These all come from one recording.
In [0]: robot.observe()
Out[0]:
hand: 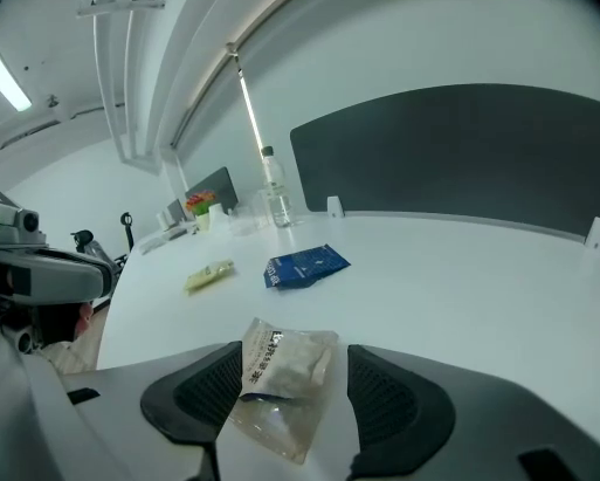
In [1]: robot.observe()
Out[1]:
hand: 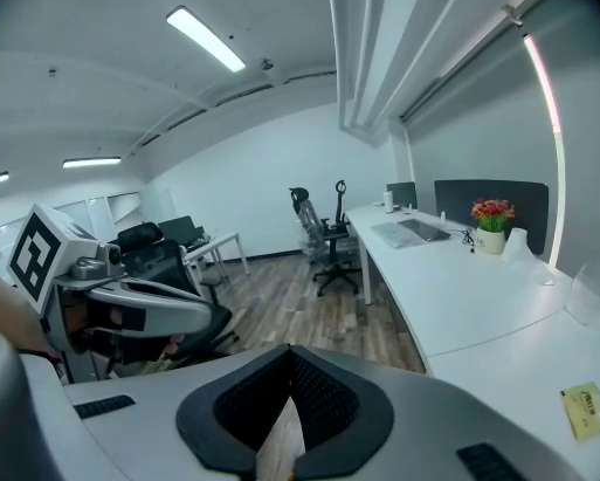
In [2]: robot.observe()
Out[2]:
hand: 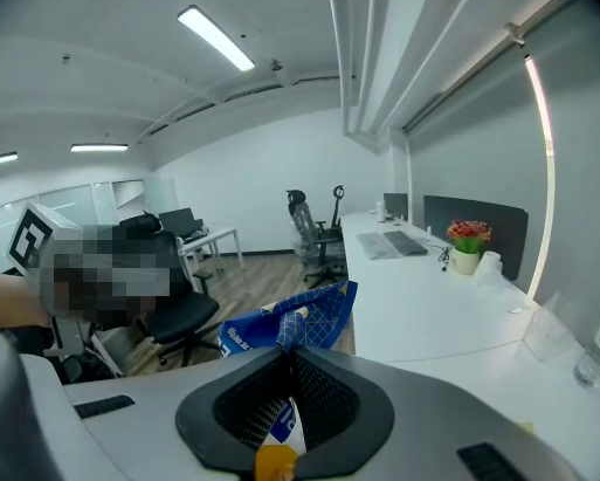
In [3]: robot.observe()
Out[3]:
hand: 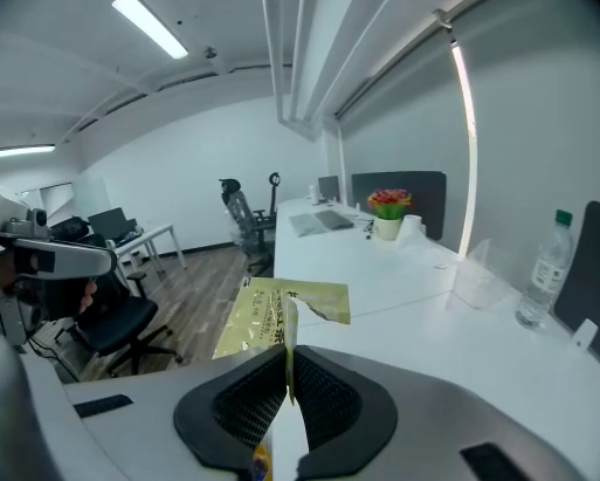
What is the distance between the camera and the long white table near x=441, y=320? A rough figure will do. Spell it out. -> twenty-six centimetres
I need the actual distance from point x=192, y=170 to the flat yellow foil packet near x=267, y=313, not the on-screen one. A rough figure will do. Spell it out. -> three hundred forty-four centimetres
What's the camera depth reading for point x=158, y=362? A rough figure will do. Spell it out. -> ninety centimetres
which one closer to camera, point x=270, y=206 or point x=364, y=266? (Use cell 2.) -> point x=364, y=266
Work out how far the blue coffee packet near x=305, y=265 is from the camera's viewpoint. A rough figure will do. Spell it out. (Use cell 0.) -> twenty-five centimetres
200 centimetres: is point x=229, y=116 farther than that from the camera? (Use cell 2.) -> yes
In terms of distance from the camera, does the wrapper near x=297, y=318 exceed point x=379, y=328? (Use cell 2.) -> no
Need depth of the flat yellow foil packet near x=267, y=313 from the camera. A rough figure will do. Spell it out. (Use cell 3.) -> twelve centimetres
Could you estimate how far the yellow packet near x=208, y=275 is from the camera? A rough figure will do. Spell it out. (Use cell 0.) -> twenty-nine centimetres
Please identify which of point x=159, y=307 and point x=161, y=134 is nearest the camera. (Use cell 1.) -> point x=159, y=307
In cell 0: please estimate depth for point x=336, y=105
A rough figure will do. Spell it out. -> sixty-one centimetres
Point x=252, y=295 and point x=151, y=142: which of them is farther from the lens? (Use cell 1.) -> point x=151, y=142
